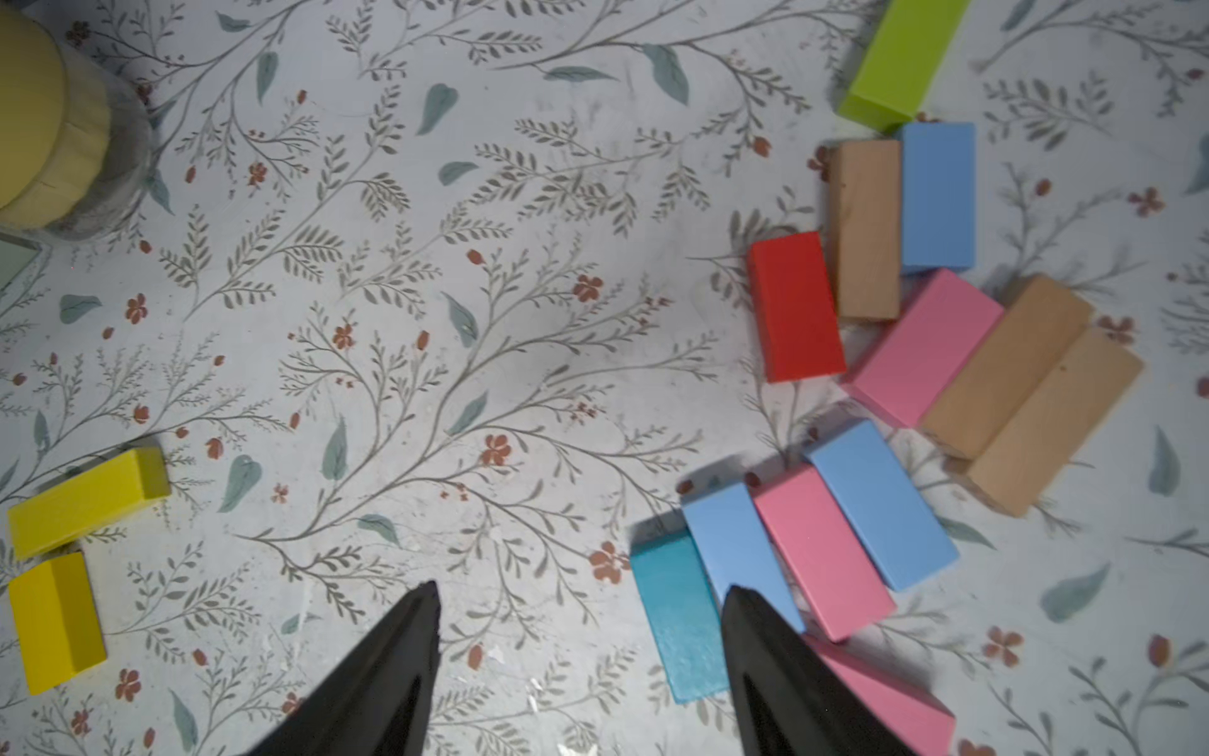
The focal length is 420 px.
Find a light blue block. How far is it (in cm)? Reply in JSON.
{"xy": [908, 547], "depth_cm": 17.2}
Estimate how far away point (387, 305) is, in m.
0.234
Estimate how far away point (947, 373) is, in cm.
17.5
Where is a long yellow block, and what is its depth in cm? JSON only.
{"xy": [123, 484], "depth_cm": 23.1}
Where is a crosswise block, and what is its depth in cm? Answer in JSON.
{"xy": [665, 562], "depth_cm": 18.7}
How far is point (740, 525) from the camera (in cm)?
18.4
